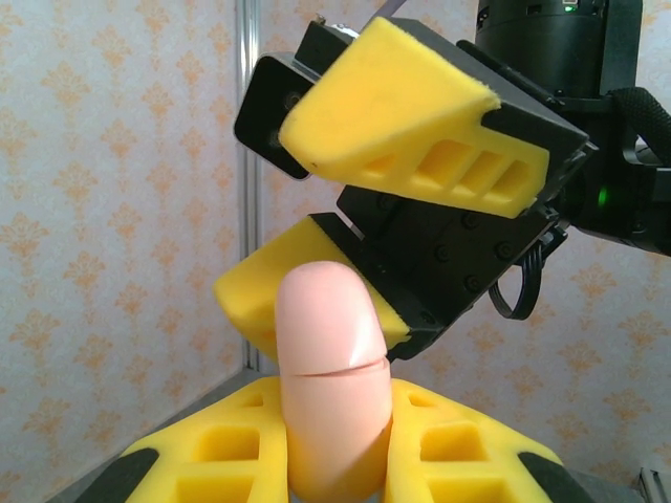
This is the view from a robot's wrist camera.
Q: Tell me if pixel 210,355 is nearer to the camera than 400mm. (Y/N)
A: N
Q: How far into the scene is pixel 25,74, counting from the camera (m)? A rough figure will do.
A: 0.48m
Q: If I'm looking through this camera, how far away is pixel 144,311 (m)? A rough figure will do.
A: 0.67m
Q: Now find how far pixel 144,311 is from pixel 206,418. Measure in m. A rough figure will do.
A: 0.67m
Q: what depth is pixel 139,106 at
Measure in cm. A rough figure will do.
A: 62cm
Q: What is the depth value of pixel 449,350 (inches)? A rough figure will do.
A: 29in
